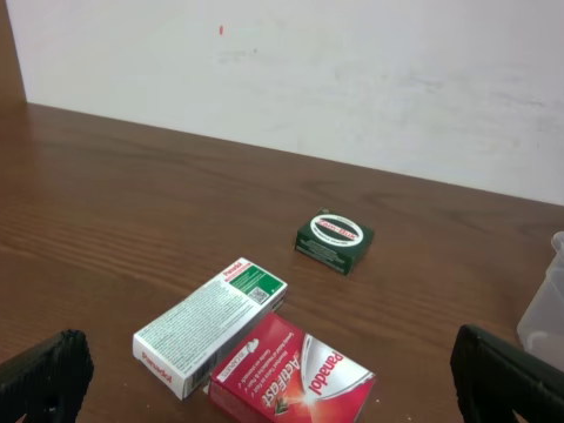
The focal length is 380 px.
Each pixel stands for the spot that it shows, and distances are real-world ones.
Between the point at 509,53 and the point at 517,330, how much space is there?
1.166ft

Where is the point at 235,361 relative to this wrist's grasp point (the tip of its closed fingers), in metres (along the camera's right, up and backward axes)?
(-0.025, -0.064, -0.153)

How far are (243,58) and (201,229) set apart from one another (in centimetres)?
28.7

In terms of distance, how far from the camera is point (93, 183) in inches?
18.20

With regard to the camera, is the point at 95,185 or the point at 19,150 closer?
the point at 95,185

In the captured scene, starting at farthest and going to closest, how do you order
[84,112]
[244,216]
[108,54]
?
[84,112] → [108,54] → [244,216]

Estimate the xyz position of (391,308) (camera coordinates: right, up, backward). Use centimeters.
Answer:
(10.0, -8.9, -35.4)

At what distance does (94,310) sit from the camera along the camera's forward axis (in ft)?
0.983

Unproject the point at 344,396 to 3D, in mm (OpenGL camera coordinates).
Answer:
(39, -116, -239)

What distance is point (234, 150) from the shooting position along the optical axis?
60.1 cm

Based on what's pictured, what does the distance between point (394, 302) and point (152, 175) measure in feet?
1.107

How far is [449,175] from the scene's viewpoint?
593 mm

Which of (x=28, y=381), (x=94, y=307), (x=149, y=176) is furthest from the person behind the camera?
(x=149, y=176)

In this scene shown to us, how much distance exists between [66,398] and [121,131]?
23.36 inches

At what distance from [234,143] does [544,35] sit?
44.0cm

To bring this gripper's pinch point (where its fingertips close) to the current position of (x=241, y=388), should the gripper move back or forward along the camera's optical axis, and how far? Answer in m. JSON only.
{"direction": "forward", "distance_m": 0.138}

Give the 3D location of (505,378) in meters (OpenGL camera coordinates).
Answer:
(0.042, -0.031, -0.073)

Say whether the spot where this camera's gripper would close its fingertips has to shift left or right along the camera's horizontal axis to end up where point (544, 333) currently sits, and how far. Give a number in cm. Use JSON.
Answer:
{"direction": "right", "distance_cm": 19.5}

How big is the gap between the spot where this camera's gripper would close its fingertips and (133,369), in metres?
0.210

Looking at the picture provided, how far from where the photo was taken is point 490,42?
0.498 meters

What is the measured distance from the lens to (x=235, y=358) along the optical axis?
25.0 cm

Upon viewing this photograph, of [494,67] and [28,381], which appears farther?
[494,67]

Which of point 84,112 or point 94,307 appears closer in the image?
point 94,307

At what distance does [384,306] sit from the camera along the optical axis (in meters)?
0.355

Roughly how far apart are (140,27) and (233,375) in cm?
53.3

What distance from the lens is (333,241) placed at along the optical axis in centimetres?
38.5

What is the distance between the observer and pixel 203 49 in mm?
563
